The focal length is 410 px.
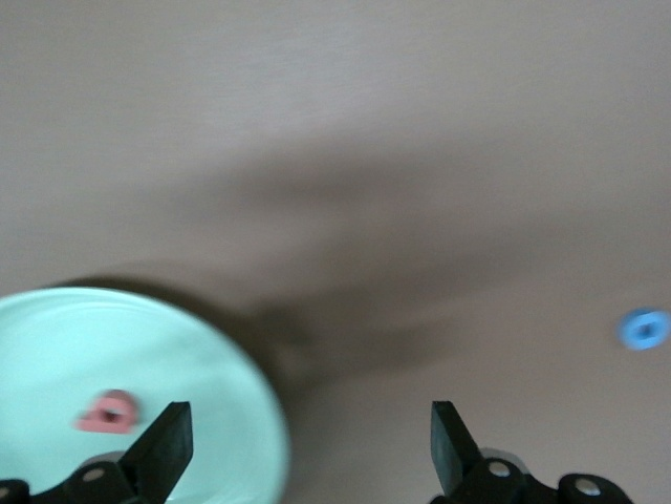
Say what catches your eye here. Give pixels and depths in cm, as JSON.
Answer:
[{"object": "green plate", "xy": [63, 347], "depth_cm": 22.3}]

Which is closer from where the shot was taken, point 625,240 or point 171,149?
point 171,149

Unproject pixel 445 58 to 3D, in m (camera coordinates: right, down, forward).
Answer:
(0.052, -0.098, 0.199)

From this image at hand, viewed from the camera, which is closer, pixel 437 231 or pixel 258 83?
pixel 258 83

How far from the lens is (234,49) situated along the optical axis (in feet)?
0.632

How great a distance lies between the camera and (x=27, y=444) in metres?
0.239

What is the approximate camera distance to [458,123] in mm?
208

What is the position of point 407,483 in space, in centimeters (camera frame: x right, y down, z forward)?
(4.6, 15.4, 27.3)

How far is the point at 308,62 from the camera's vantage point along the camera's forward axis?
19.6 cm

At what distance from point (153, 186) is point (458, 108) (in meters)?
0.161

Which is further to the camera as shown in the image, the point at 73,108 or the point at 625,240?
the point at 625,240

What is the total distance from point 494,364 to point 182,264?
194 millimetres

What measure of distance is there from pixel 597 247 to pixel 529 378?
0.295ft

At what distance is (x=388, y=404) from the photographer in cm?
25.4

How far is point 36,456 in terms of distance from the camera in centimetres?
24.1

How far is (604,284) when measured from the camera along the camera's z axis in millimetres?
240

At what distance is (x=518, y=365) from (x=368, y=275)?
114mm

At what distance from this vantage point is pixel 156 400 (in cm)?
23.7
